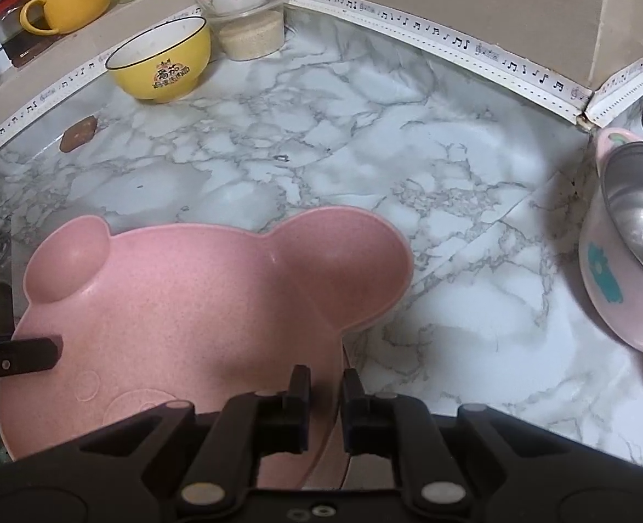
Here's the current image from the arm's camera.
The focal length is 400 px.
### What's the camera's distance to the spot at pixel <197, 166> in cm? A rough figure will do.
roughly 36 cm

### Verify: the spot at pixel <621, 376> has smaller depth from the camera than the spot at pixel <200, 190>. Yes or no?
yes

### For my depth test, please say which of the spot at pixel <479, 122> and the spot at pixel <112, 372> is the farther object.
the spot at pixel <479, 122>

